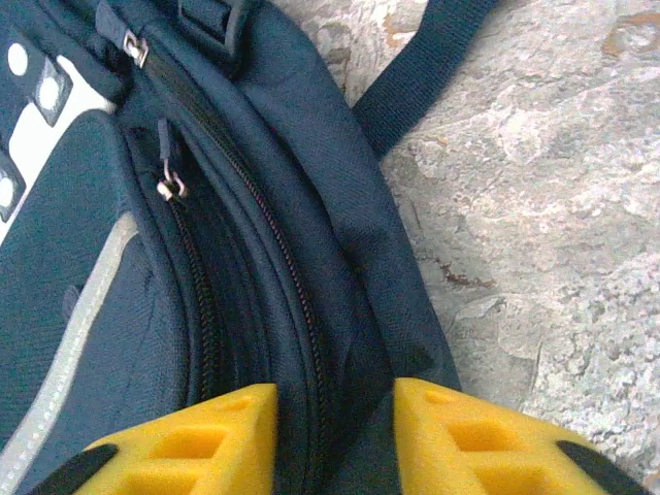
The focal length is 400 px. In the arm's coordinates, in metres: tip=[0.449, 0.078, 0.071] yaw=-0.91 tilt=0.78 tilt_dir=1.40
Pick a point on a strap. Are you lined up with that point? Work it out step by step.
Strap: pixel (433, 67)
Where the gripper would land if lowered vertically: (393, 375)
Offset right in the picture ~ 0.012 m
Offset up in the picture ~ 0.100 m
Picture right, in the arm's axes = (cos(yaw), sin(yaw)) = (cos(-0.91), sin(-0.91)) = (0.614, -0.790)
Picture up, in the arm's axes = (-sin(yaw), cos(yaw)) = (0.790, 0.614)
Move = offset right * picture right + offset up * picture up = 0.012 * (0.614, -0.790) + 0.100 * (0.790, 0.614) = (0.086, 0.052) m
New position = tip + move = (0.449, 0.078) + (0.086, 0.052) = (0.535, 0.130) m
Distance to move = sqrt(0.086**2 + 0.052**2) = 0.100 m
Lined up (within 0.02 m)? 0.100 >= 0.02, so no
